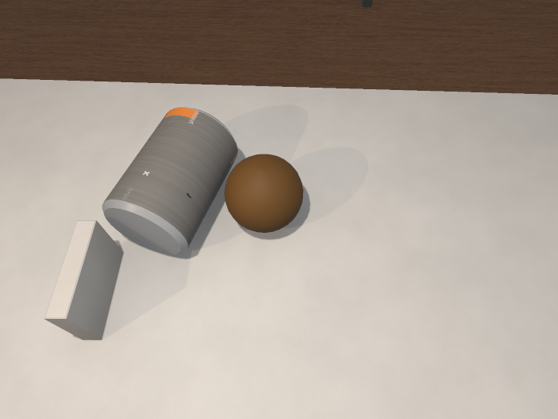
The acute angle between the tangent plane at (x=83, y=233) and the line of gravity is 90 degrees.
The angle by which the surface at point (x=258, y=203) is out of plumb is 41 degrees.
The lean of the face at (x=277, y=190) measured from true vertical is 53 degrees.
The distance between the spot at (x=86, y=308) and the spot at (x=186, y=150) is 13.8 cm.
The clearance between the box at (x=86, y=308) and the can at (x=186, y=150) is 0.9 cm.
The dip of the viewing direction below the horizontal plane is 58 degrees.
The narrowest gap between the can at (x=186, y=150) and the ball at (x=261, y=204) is 0.7 cm.
